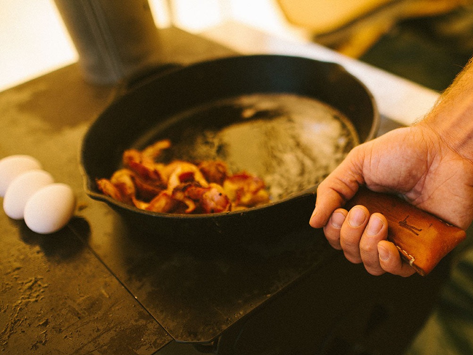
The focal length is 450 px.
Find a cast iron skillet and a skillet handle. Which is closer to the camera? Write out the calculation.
Cast iron skillet: at (259, 146), depth ≈ 50.3 cm
Skillet handle: at (411, 230), depth ≈ 33.8 cm
Depths: 33.8 < 50.3
Closer to the camera: skillet handle
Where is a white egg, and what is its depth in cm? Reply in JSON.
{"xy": [50, 208], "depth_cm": 38.9}
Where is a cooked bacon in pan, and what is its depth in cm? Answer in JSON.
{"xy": [181, 184], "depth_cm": 39.4}
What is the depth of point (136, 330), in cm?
33.6
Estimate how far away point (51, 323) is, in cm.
34.0
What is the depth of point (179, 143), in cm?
51.3
